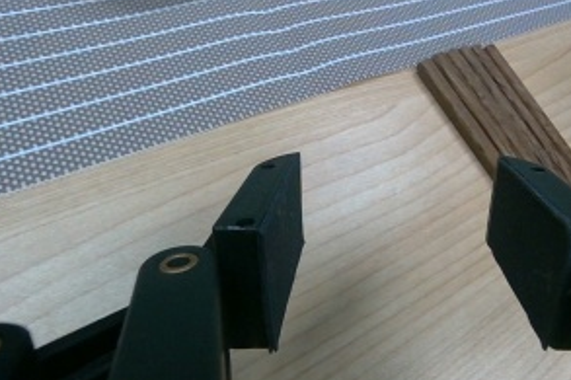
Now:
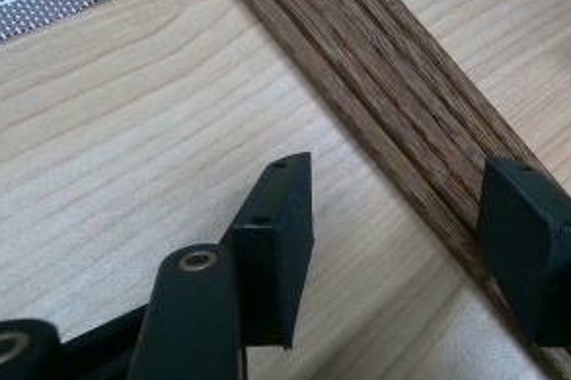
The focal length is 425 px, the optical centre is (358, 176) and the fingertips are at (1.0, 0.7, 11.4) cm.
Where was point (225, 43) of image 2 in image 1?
[428, 134]
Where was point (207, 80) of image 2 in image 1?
[417, 161]
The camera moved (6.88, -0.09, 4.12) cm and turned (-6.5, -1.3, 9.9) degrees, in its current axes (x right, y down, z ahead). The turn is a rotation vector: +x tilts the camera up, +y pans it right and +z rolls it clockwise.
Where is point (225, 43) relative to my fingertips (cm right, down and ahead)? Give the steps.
In image 1: (428, 134)
Lens distortion: small
With the camera's turn undone = (428, 134) rotated by (6.5, 1.3, -9.9) degrees = (427, 72)
Disparity in x = 427 - 225 = 202 px
Pixels from centre = 427 - 358 = 69 px
Depth = (focal length * move right - pixels from centre * move ahead) / disparity = (425 * 6.88 - 69 * 4.12) / 202 = (2924 - 284.28) / 202 = 2639.72 / 202 = 13.1 cm
Right of the camera = (x - centre x) * depth / focal length = (225 - 358) * 13.1 / 425 = -4.1 cm
Down from the camera = (y - centre y) * depth / focal length = (43 - 176) * 13.1 / 425 = -4.1 cm
Offset = (right, down, depth) - fingertips = (-4.1, -4.1, 13.1) - (1.0, 0.7, 11.4) = (-5.1, -4.8, 1.7) cm
Is that point where the fingertips would close? no
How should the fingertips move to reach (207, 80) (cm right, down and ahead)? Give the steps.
In image 1: (417, 161)
Lens distortion: small
With the camera's turn undone = (417, 161) rotated by (6.5, 1.3, -9.9) degrees = (420, 101)
Disparity in x = 420 - 207 = 213 px
Pixels from centre = 420 - 358 = 62 px
Depth = (focal length * move right - pixels from centre * move ahead) / disparity = (425 * 6.88 - 62 * 4.12) / 213 = (2924 - 255.44) / 213 = 2668.56 / 213 = 12.5 cm
Right of the camera = (x - centre x) * depth / focal length = (207 - 358) * 12.5 / 425 = -4.4 cm
Down from the camera = (y - centre y) * depth / focal length = (80 - 176) * 12.5 / 425 = -2.8 cm
Offset = (right, down, depth) - fingertips = (-4.4, -2.8, 12.5) - (1.0, 0.7, 11.4) = (-5.4, -3.5, 1.1) cm
Is that point where the fingertips would close? no
